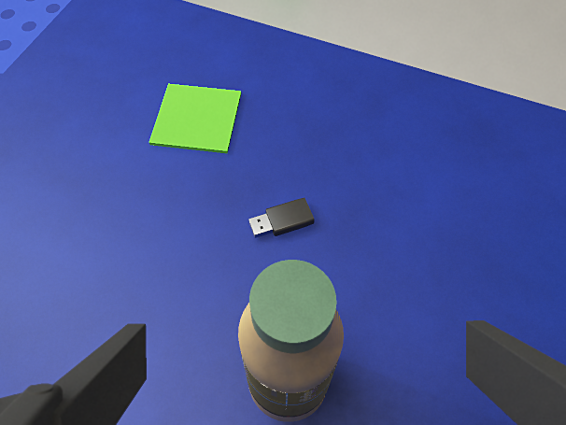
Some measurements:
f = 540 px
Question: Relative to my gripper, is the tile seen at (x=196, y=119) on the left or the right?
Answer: Left, no doubt.

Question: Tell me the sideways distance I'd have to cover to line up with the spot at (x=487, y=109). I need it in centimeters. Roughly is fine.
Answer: 14 centimeters right to line up with the spot at (x=487, y=109).

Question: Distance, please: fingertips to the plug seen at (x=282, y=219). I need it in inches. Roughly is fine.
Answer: Around 7 inches to the plug seen at (x=282, y=219).

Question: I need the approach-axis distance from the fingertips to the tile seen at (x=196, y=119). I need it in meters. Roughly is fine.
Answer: About 0.22 meters, forward only.

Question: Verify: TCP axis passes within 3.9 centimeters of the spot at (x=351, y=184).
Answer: no

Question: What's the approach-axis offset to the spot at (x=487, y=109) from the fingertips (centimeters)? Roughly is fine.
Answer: Roughly 22 centimeters.

